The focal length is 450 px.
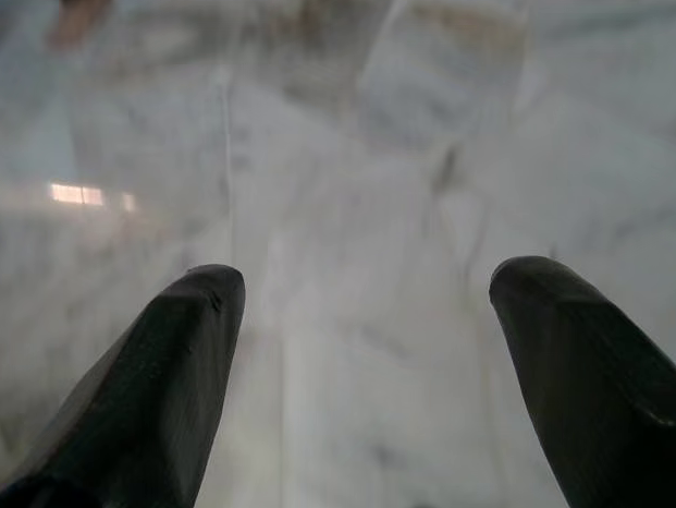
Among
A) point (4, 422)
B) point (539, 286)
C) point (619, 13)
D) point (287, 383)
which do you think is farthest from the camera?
point (619, 13)

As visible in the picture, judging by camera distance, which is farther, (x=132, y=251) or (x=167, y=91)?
(x=167, y=91)

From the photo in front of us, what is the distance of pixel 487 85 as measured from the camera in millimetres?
890

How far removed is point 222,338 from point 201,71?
1032 millimetres

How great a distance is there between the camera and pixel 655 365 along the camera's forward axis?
6.1cm

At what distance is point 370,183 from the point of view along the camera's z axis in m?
0.844

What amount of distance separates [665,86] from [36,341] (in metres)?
1.316

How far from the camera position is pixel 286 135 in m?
0.896

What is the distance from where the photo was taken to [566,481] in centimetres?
7.2

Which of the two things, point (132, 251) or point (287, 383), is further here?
point (132, 251)

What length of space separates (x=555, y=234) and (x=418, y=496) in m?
0.511

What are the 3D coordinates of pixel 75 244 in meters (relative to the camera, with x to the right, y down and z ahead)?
(-0.522, -0.018, 0.876)

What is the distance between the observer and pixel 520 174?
2.737 ft

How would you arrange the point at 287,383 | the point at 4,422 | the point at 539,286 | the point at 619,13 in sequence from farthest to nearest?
the point at 619,13 → the point at 4,422 → the point at 287,383 → the point at 539,286

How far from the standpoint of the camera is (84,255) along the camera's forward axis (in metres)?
0.867

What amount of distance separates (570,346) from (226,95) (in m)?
0.987

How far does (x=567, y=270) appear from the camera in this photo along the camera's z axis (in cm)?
9.2

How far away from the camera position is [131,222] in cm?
87.2

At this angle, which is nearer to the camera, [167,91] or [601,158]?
[601,158]

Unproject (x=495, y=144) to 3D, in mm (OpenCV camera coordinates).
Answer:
(306, -212, 852)

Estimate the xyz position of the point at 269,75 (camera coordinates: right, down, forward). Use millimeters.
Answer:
(-149, -386, 956)

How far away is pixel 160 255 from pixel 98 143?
314mm

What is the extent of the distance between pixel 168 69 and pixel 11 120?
1.221ft
